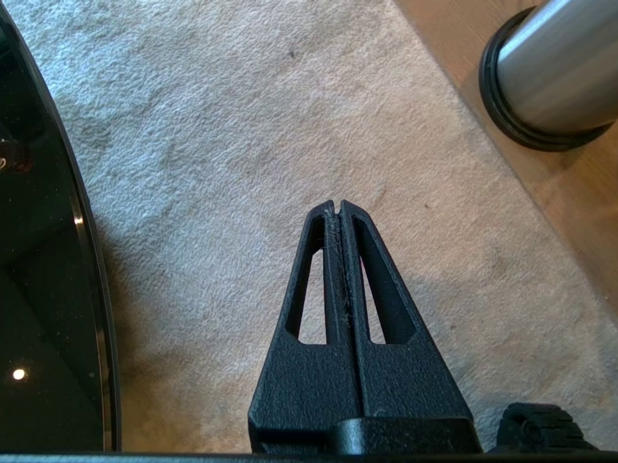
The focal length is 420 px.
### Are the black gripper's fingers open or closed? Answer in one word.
Closed

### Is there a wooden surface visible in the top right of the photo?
Yes, there is.

### Work out whether the spot at [593, 46] or the spot at [228, 219] is the more distant one.
the spot at [228, 219]

### What is the true 3D distance from the spot at [228, 219] to the metal bin located at [584, 71]? Measure in cm.
about 49.2 cm

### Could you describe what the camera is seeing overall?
The camera looks down past a black two-fingered gripper at a pale, textured rug or cloth. A glossy dark object with a curved edge runs along the left side. In the top right, a silvery cylinder with a black ring at its base stands on a wooden surface.

### please estimate depth for the spot at [602, 38]
Measure in cm.
about 44.2 cm

### Is it the spot at [172, 98] or the metal bin located at [584, 71] that's farther from the camera?
the spot at [172, 98]

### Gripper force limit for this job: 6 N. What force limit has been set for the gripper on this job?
6 N

